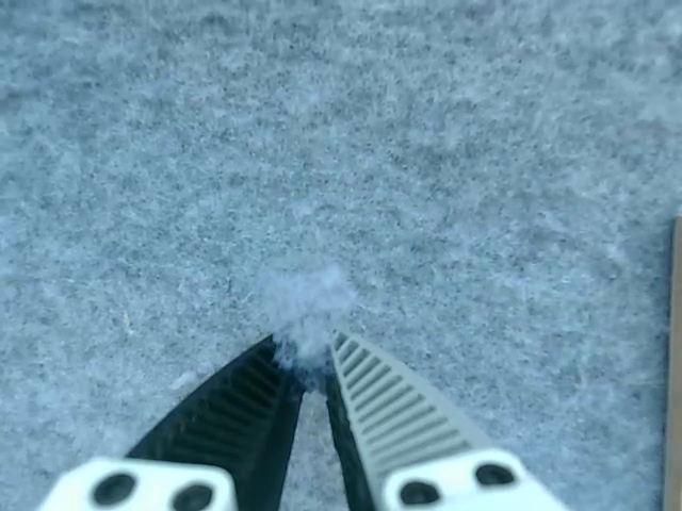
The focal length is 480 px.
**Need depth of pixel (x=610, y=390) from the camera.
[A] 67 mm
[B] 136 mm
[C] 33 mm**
B

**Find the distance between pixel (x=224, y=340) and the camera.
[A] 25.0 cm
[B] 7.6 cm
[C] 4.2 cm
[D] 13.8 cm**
D

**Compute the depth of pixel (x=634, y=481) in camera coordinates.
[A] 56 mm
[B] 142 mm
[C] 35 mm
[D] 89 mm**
B

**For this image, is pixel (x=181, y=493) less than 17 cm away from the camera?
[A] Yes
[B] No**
A

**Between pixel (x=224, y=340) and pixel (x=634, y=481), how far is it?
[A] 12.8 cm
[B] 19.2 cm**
A

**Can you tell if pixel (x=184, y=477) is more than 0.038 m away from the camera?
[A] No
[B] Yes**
B

